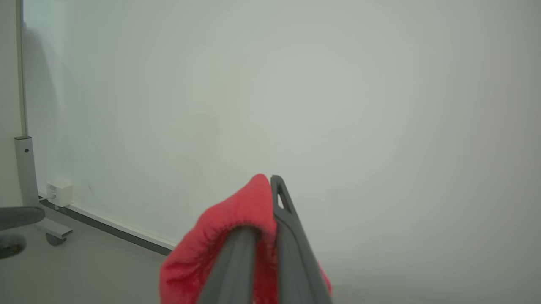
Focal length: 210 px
Q1. Let's figure out how wide the small wall box is.
A) 0.31 m
B) 0.10 m
C) 0.17 m
A1. B)

Q2. Can you tell how far the small wall box is from the camera?
A) 1.46 m
B) 0.80 m
A2. B)

